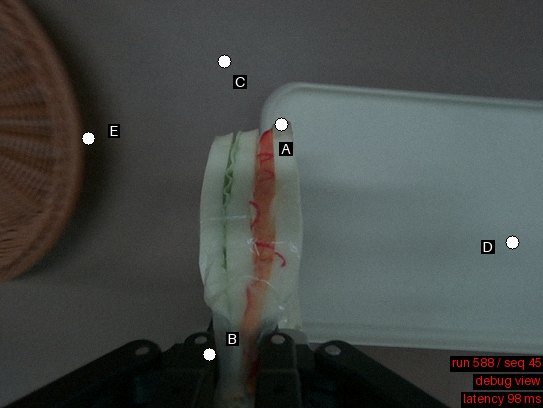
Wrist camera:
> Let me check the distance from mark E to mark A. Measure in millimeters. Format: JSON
{"estimate_mm": 218}
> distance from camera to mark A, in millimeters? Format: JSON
{"estimate_mm": 195}
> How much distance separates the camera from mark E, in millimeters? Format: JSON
{"estimate_mm": 313}
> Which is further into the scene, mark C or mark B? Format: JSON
{"estimate": "mark C"}
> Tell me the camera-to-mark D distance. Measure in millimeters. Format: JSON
{"estimate_mm": 342}
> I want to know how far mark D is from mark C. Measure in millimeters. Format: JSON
{"estimate_mm": 343}
